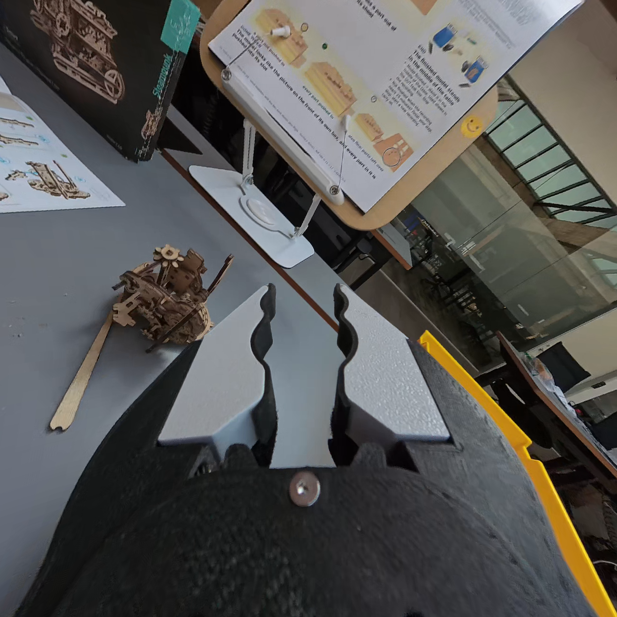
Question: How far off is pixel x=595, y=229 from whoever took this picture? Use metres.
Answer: 3.15 m

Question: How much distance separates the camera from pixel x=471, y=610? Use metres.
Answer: 0.04 m

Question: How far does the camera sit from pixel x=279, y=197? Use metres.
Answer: 1.33 m

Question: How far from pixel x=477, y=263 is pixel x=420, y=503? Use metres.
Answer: 4.41 m

